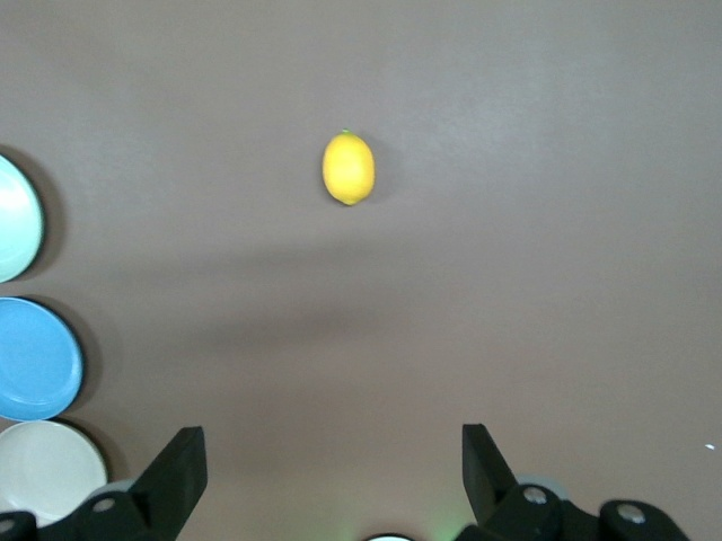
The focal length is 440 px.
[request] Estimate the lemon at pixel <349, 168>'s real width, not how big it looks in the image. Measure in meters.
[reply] 0.07 metres
